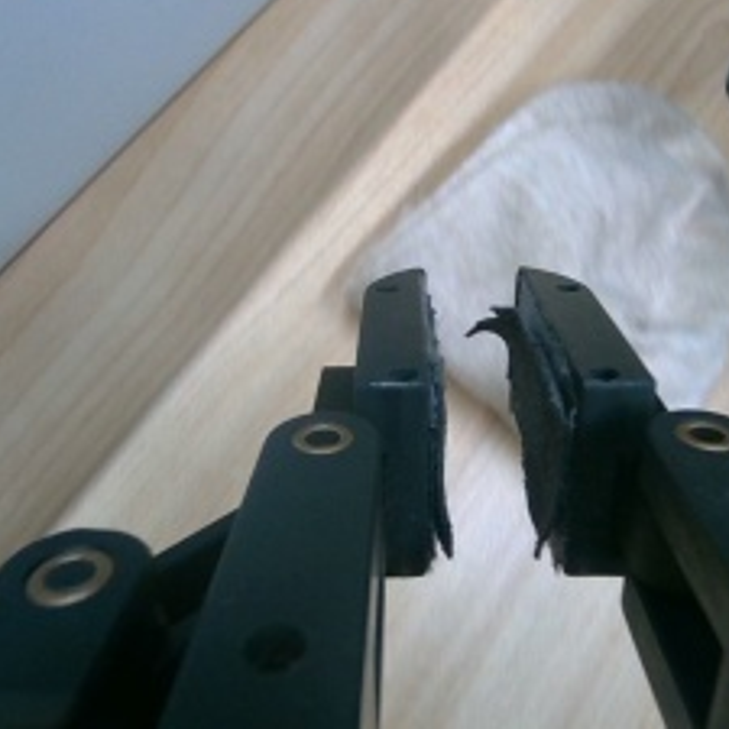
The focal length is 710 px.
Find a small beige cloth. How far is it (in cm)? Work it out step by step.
Location: (591, 196)
Edge pixels: (471, 160), (705, 394)
Size in the image = sqrt((705 - 471)^2 + (394 - 160)^2) = 331 px
Actual size ≈ 8.8 cm
Depth = focal length * actual size / size in the image = 710 * 8.8 / 331 = 18.9 cm
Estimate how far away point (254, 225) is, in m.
0.170
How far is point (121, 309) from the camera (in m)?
0.158
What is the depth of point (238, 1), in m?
0.163
